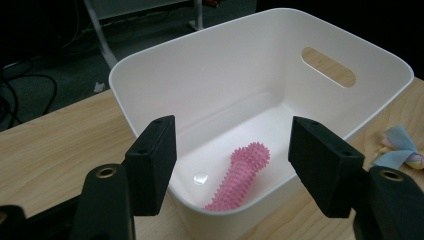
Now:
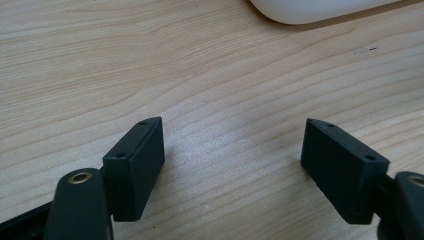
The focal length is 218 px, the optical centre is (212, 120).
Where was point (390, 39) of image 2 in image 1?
[277, 231]
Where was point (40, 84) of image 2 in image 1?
out of view
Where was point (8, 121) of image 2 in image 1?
out of view
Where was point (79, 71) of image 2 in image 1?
out of view
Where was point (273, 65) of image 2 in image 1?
out of view
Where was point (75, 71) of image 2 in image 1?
out of view
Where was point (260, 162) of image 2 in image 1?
out of view
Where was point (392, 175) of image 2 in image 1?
on the gripper
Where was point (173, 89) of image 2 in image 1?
out of view
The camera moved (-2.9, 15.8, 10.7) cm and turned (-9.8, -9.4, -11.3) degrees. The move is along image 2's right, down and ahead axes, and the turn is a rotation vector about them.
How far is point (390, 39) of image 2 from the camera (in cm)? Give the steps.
In image 1: (277, 231)
Lens distortion: small
Corrected for the turn = (277, 231) rotated by (9.8, 9.4, 11.3) degrees = (292, 206)
Parallax in y = 206 - 39 = 167 px
Pixels from centre = 206 - 120 = 86 px
Depth = (focal length * move down - pixels from centre * move ahead) / parallax = (218 * 15.8 - 86 * 10.7) / 167 = (3444.4 - 920.2) / 167 = 2524.2 / 167 = 15.1 cm
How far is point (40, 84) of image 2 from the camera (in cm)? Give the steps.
In image 1: out of view, so can't triangulate
Estimated depth ≈ 13.0 cm
